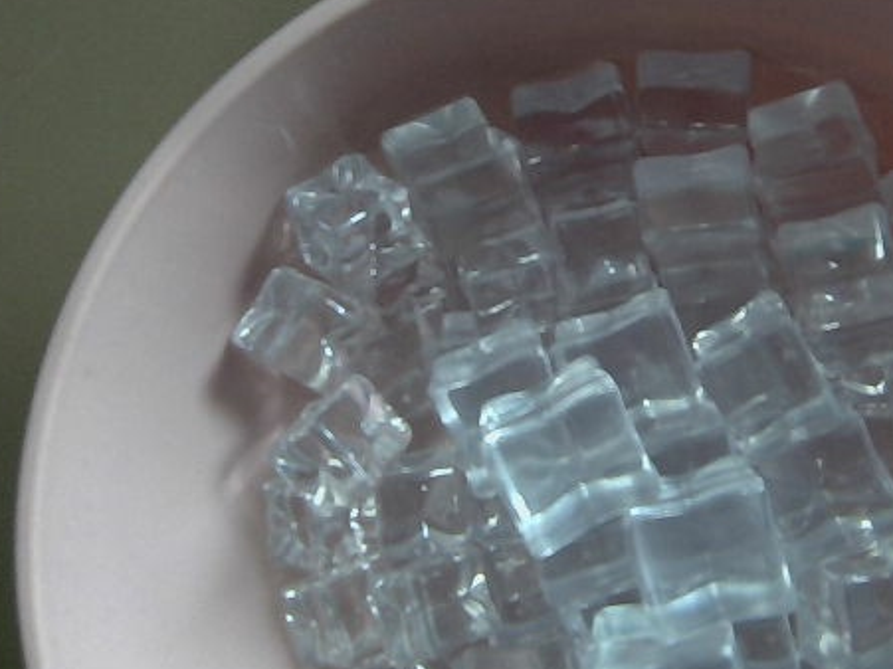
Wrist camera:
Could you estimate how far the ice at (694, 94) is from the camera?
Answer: Close to 0.183 m.
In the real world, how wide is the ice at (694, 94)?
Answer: It's about 0.022 m across.
